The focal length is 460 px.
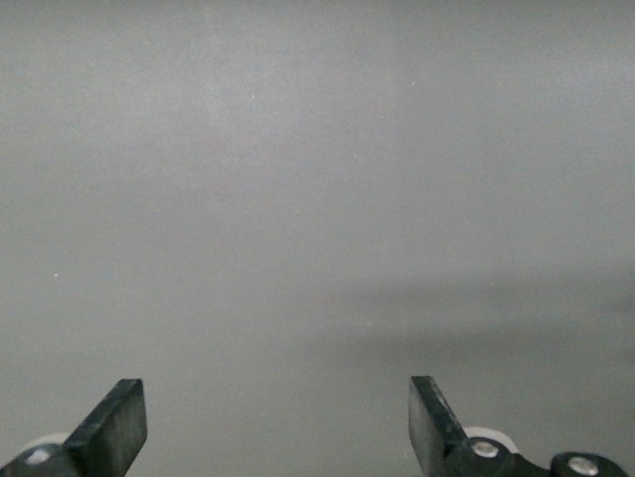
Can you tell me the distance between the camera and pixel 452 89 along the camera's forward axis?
0.528 metres

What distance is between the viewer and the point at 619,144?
53.3 cm

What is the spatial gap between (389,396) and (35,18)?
633 mm

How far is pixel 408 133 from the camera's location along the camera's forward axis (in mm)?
536

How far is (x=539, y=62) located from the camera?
0.522 m

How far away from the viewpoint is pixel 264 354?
1.896ft

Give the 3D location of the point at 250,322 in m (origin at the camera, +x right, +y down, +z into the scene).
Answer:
(-0.085, 0.106, 0.572)

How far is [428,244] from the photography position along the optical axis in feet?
1.817

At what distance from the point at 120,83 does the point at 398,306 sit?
1.419ft

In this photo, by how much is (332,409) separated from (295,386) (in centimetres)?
5.6

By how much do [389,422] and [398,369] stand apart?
0.239ft

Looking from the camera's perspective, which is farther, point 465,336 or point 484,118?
point 465,336

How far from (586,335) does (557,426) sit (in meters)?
0.123

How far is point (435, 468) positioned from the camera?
11.9cm

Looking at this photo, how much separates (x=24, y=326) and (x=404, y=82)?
570 mm

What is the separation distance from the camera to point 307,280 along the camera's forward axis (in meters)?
0.563

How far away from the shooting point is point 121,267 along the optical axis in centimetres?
56.6

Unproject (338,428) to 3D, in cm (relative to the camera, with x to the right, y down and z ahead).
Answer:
(2.6, 24.6, 59.0)

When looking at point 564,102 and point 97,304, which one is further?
point 97,304

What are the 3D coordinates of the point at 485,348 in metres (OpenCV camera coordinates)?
(0.210, 0.138, 0.571)

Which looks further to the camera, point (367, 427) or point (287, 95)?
point (367, 427)
